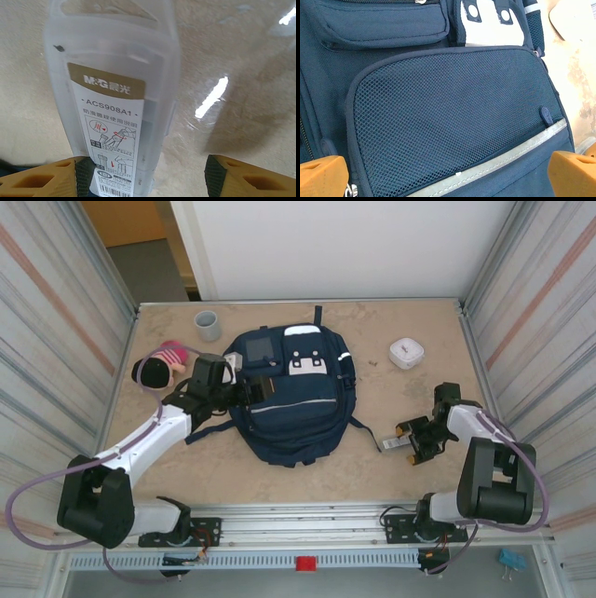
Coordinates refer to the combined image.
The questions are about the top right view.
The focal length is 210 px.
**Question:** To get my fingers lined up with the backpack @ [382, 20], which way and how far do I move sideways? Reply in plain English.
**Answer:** Looks like 4.9 cm to the left.

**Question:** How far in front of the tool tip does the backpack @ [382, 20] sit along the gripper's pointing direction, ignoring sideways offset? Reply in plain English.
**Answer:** Approx. 9.2 cm.

